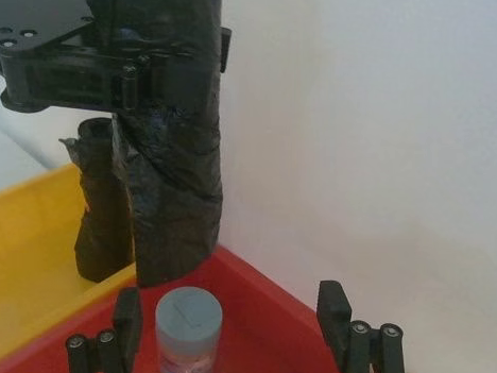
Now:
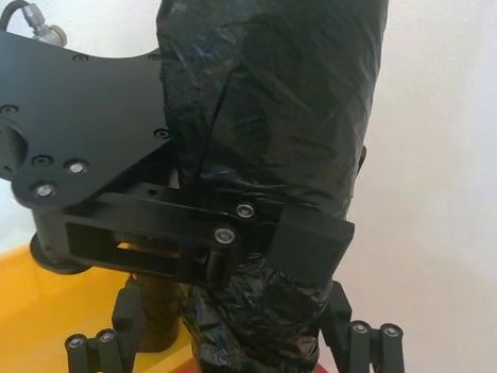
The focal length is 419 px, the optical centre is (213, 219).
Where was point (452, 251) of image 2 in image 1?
[325, 139]
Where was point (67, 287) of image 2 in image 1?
[28, 237]
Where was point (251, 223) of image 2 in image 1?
[148, 68]
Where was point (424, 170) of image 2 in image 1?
[299, 79]
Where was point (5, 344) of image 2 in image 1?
out of view
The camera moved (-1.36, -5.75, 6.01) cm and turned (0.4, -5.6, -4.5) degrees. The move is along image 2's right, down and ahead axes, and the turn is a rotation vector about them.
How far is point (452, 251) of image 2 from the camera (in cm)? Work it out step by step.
Same point in image 1: (325, 139)
Lens distortion: small
Corrected for the turn = (325, 139) rotated by (-0.4, 5.6, 4.5) degrees = (376, 150)
Parallax in y = 150 − 251 = -101 px
Pixels from centre = 150 − 219 = -69 px
Depth = (focal length × move down − pixels from centre × move ahead) ÷ parallax = (419 × (-5.75) − (-69) × 6.01) ÷ (-101) = (-2409.25 − (-414.69)) ÷ (-101) = -1994.56 ÷ (-101) = 19.7 cm
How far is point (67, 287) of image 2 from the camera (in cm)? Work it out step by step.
Same point in image 1: (28, 237)
Lens distortion: small
Corrected for the turn = (28, 237) rotated by (-0.4, 5.6, 4.5) degrees = (74, 227)
Parallax in y = 227 − 287 = -60 px
Pixels from centre = 227 − 219 = 8 px
Depth = (focal length × move down − pixels from centre × move ahead) ÷ parallax = (419 × (-5.75) − 8 × 6.01) ÷ (-60) = (-2409.25 − 48.08) ÷ (-60) = -2457.33 ÷ (-60) = 41.0 cm
